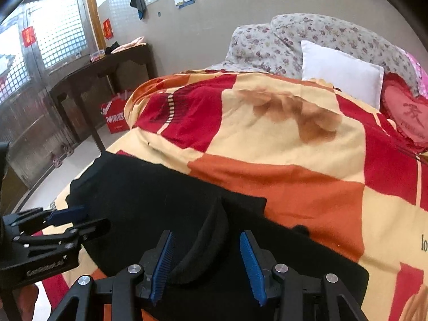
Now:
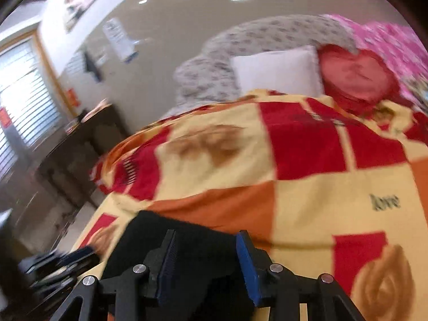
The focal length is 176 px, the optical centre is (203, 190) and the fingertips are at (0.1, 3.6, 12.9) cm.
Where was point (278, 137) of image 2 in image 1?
[372, 140]
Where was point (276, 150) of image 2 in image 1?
[367, 153]
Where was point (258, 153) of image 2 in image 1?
[354, 147]
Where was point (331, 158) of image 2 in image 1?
[408, 186]
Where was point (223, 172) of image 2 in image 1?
[312, 151]
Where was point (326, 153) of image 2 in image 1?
[406, 179]
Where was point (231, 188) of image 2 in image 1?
[321, 174]
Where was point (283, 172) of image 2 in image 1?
[371, 179]
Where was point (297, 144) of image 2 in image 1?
[387, 158]
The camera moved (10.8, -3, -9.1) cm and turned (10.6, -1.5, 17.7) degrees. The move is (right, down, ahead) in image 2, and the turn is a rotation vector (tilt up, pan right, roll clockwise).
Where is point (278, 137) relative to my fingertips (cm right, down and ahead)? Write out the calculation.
In image 1: (372, 140)
Lens distortion: too large to triangulate
Estimated depth ≈ 26.2 cm
Right of the camera ≈ 12.4 cm
Down from the camera ≈ -8.8 cm
Offset = (right, down, depth) - fingertips = (12.4, -8.8, 26.2) - (0.1, 3.6, 12.9) = (12.3, -12.4, 13.3) cm
Would the fingertips close on that exact spot? no
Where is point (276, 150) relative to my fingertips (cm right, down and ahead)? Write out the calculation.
In image 1: (367, 153)
Lens distortion: too large to triangulate
Estimated depth ≈ 26.5 cm
Right of the camera ≈ 11.8 cm
Down from the camera ≈ -6.6 cm
Offset = (right, down, depth) - fingertips = (11.8, -6.6, 26.5) - (0.1, 3.6, 12.9) = (11.7, -10.2, 13.6) cm
Would the fingertips close on that exact spot? no
